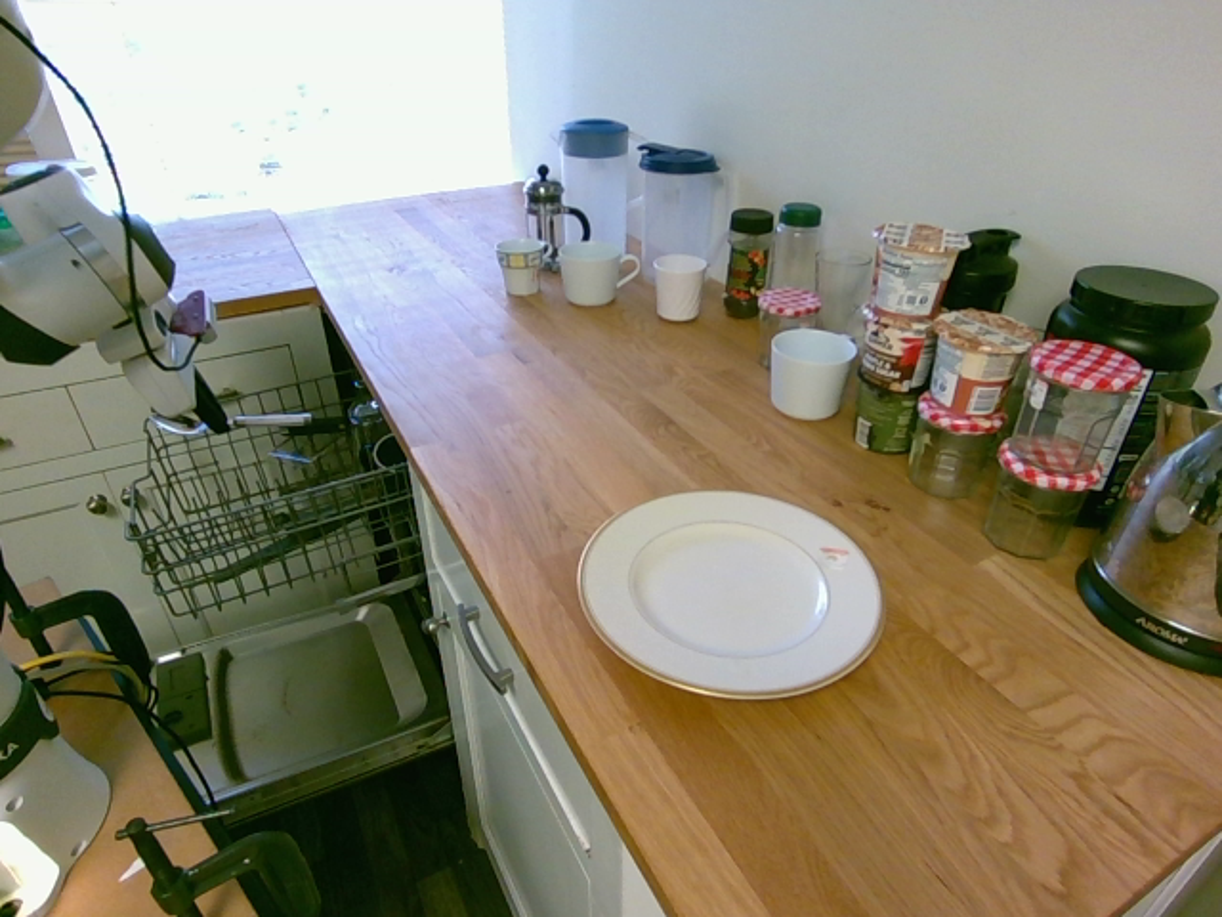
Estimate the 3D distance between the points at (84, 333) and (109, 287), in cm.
5.6
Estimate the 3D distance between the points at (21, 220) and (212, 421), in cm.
31.0
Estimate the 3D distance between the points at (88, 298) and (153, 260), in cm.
6.9
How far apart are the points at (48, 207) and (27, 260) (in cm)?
6.7
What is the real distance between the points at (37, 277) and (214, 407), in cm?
29.3
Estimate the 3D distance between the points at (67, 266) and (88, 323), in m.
0.056
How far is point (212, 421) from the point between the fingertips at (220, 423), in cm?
1.8
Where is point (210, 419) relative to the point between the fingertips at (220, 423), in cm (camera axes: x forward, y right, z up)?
-2.1, -0.1, 0.4
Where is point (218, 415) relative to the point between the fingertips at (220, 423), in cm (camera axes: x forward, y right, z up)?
-2.1, 0.8, 0.9
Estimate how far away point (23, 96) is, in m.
0.562
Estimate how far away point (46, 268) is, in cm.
68.5
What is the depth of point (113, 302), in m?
0.723
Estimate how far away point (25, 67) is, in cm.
55.9
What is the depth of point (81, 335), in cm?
72.6
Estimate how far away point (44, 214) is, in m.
0.713
